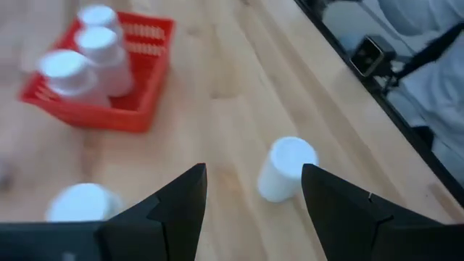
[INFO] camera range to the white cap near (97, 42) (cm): 23.1
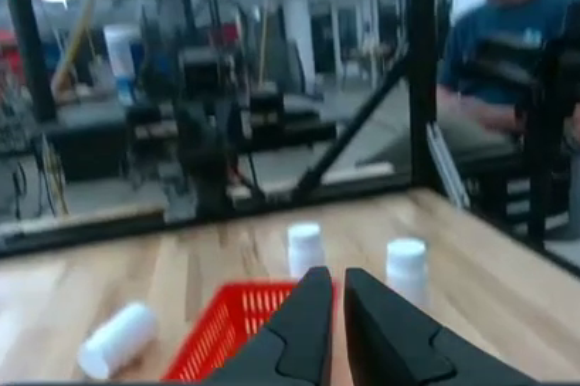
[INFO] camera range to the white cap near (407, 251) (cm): 43.7
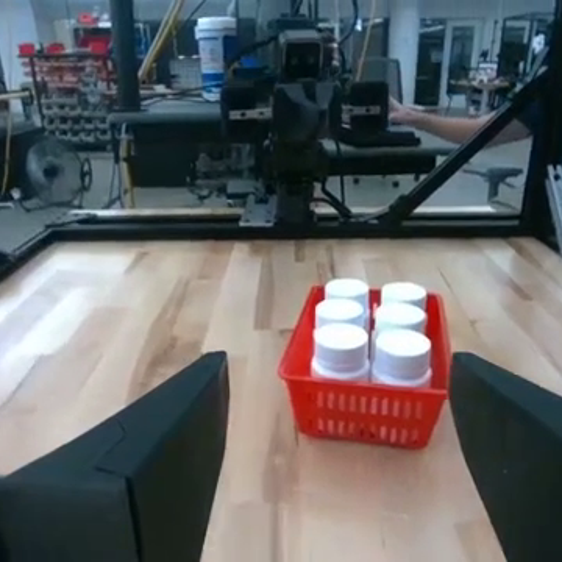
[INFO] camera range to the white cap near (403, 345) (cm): 30.3
